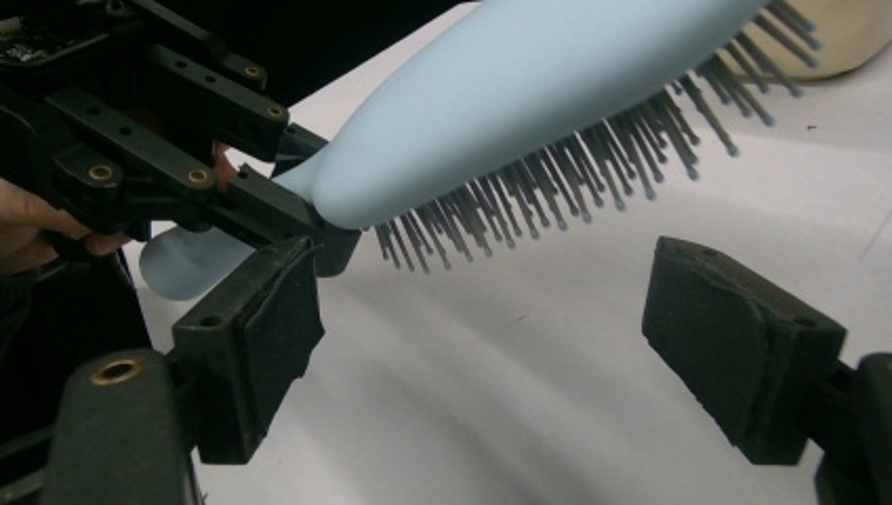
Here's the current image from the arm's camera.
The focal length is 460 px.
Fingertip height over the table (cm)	6.1
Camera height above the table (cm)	13.7
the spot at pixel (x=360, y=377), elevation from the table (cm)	0.0
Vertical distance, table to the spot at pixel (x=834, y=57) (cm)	1.5
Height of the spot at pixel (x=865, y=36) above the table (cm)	2.1
